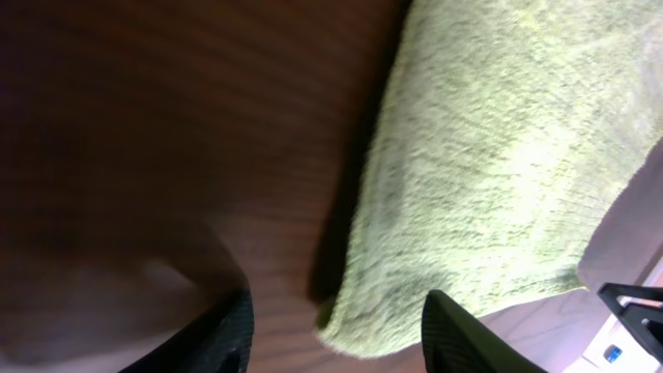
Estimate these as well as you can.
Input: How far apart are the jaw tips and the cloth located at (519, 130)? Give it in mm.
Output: 111
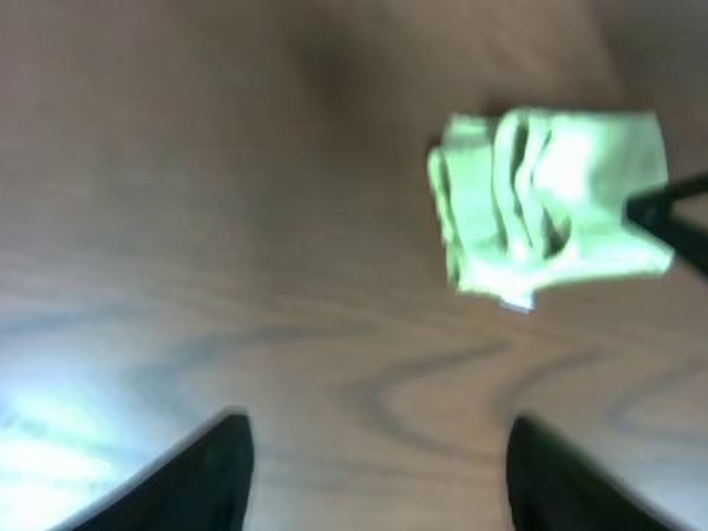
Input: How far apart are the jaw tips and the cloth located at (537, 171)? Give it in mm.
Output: 247
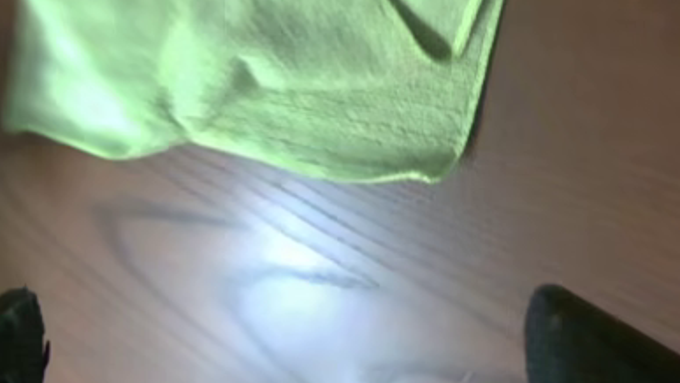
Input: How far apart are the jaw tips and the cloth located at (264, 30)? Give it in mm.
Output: 224
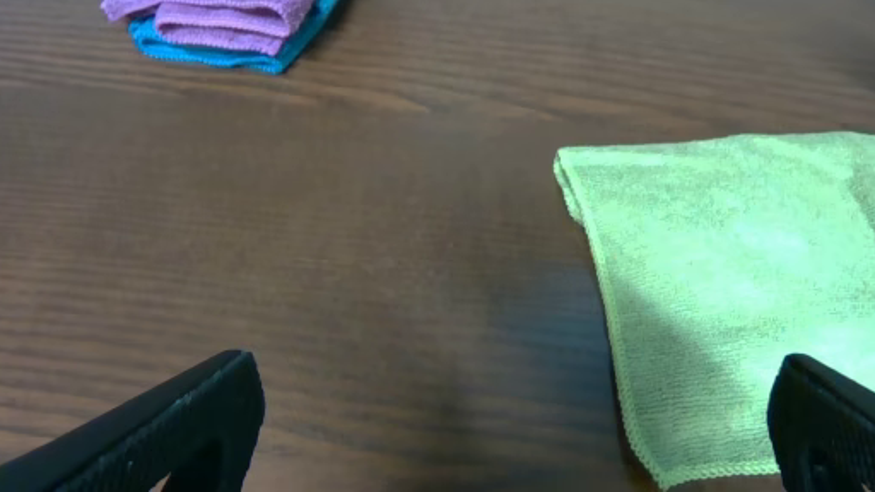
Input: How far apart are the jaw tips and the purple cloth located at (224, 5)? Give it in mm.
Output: 290
